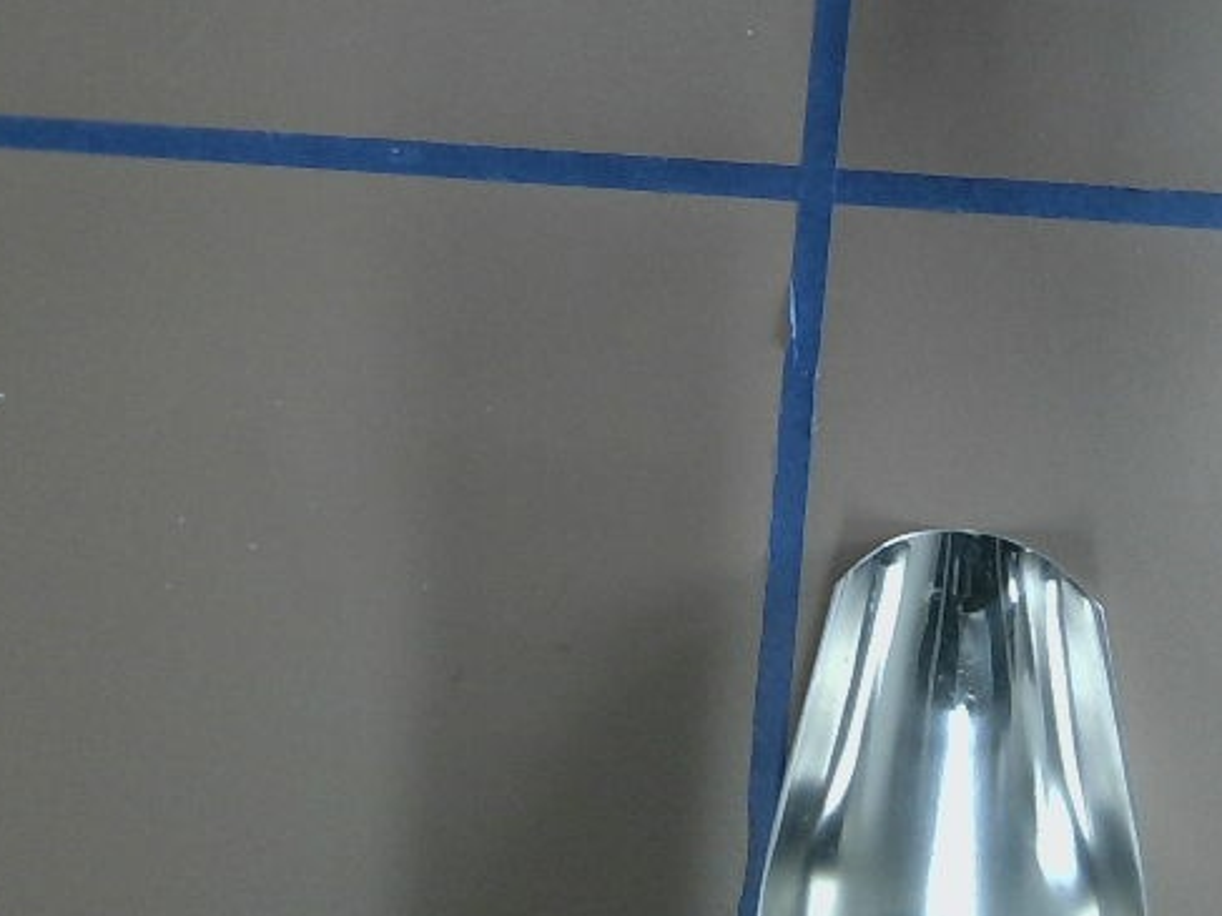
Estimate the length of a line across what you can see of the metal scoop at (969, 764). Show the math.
Actual size ≈ 9.0 cm
Edges: (789, 764), (1125, 764)
Size in pixels = 1125 - 789 = 336 px
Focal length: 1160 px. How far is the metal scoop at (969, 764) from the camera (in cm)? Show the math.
Depth = focal length * actual size / size in pixels = 1160 * 9.0 / 336 = 31.1 cm
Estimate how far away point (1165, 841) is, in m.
0.33
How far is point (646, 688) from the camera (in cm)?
33.7
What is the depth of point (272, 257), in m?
0.34
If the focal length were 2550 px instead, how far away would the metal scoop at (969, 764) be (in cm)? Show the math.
Depth = focal length * actual size / size in pixels = 2550 * 9.0 / 336 = 68.3 cm
